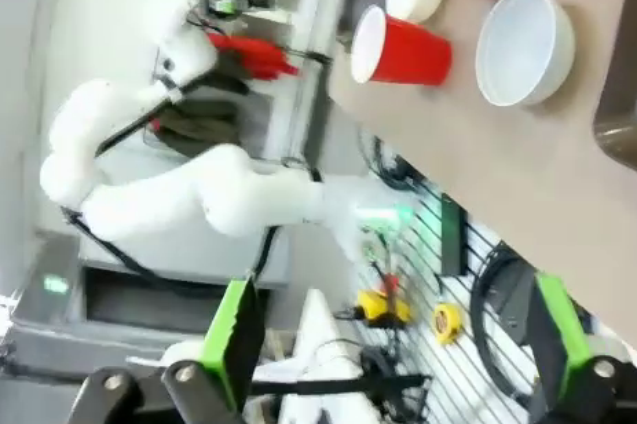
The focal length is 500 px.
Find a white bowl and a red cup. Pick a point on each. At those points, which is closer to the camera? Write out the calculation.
White bowl: pixel (524, 55), depth ≈ 46.3 cm
Red cup: pixel (394, 51), depth ≈ 58.7 cm
Compare the depths: 46.3 < 58.7
Closer: white bowl
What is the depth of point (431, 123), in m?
0.667
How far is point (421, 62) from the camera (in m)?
0.615
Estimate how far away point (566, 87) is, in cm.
43.0
